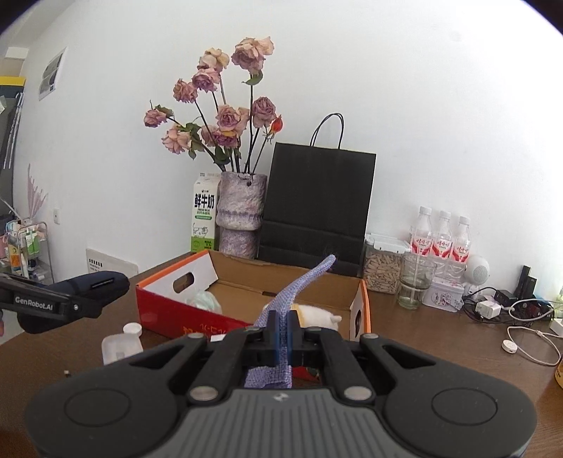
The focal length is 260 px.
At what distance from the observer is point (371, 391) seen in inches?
2.18

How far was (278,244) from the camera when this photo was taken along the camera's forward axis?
655 mm

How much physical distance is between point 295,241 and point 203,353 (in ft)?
1.860

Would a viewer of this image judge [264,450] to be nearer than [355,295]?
Yes

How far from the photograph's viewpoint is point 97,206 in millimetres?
983

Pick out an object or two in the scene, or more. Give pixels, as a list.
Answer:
- purple fabric pouch (299, 282)

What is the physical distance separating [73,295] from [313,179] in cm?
54.2

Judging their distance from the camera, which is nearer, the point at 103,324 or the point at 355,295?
the point at 103,324

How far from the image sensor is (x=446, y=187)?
59.8 cm

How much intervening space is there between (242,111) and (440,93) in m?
0.553

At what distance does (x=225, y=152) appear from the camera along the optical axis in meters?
0.650

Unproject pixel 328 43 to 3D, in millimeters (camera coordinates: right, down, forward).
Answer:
(140, -627, 581)

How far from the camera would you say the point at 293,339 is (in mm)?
97

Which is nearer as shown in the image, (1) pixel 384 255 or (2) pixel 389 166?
(1) pixel 384 255

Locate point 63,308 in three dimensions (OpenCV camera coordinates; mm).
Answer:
(-176, 43, 153)

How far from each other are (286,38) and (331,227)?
0.615 meters

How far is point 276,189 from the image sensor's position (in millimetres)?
629

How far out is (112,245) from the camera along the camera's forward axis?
1003mm
